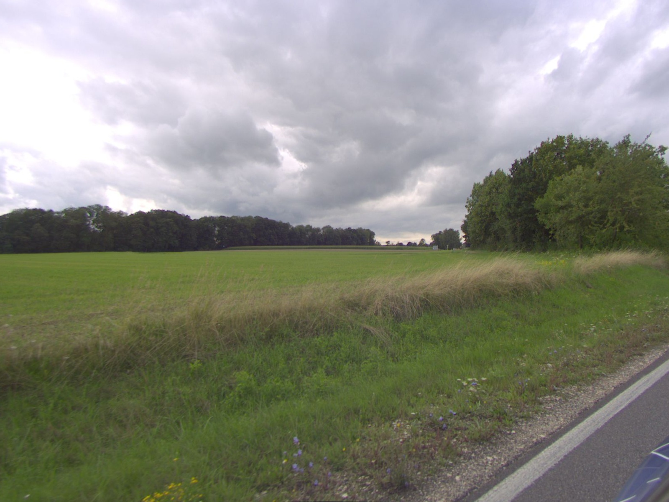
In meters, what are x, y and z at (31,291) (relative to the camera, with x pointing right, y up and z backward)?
(-9.33, -1.20, -12.71)

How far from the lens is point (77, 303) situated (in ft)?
30.4

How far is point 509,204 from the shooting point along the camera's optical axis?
139ft

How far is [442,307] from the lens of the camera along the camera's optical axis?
28.2ft

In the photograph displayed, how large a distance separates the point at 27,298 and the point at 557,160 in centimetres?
3842

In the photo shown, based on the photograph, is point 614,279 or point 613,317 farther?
point 614,279

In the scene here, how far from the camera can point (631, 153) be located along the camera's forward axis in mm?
27686

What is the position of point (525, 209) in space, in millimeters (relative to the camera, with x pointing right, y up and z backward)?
(17978, 3707, -39069)

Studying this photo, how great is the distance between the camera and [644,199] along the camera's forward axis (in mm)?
25204

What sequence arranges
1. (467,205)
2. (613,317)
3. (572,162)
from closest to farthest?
(613,317)
(572,162)
(467,205)

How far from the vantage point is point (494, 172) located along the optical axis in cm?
6526

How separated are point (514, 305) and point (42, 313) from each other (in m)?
10.0

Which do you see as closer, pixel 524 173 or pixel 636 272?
pixel 636 272

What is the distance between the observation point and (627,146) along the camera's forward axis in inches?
1247

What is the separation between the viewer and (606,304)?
11.6 meters

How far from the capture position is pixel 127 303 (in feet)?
31.3

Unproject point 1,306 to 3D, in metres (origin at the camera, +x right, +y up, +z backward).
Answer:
(-7.37, -1.19, -9.12)

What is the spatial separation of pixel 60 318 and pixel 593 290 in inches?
552

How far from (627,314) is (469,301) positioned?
3671mm

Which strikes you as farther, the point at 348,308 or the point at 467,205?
the point at 467,205

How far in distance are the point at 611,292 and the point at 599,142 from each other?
101 ft

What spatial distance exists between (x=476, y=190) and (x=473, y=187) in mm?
888

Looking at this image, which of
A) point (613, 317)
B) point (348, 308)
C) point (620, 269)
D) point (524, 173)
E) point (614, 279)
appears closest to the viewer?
point (348, 308)
